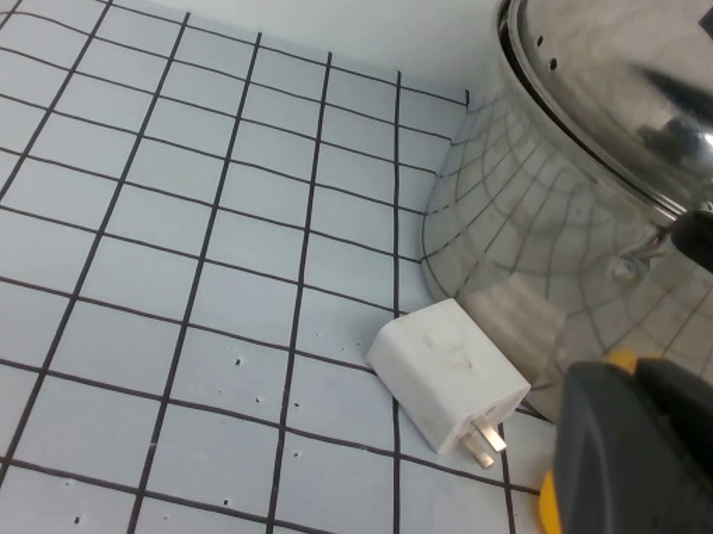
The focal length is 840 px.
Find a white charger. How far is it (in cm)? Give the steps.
Location: (448, 372)
Endpoints: (411, 419), (495, 345)
Size in pixels = sqrt((495 - 411)**2 + (419 - 345)**2) = 112 px
Real size ~ 5.6 cm
Distance = focal length * real size / size in pixels = 840 * 5.6 / 112 = 42.0 cm
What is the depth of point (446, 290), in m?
0.472
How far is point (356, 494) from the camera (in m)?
0.378
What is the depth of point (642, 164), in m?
0.341
